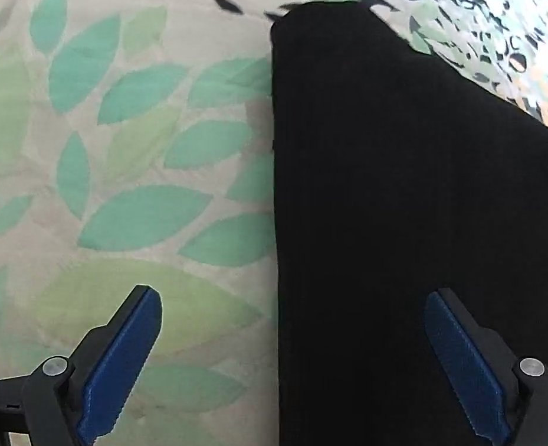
From where the picture was taken, the point at (435, 320) is about one hundred four millimetres away.
From where the picture was taken, the leaf-print bedspread at pixel (59, 94) is about one hundred fifty-one millimetres away.
From where the picture was taken, the point at (40, 78) is about one hundred forty-nine millimetres away.
From where the picture was taken, the point at (242, 204) is about one hundred sixty-seven millimetres away.
From where the picture was taken, the point at (64, 318) is about one hundred twenty-nine millimetres away.
From where the picture was taken, the point at (451, 192) is about one hundred fifty-nine millimetres away.
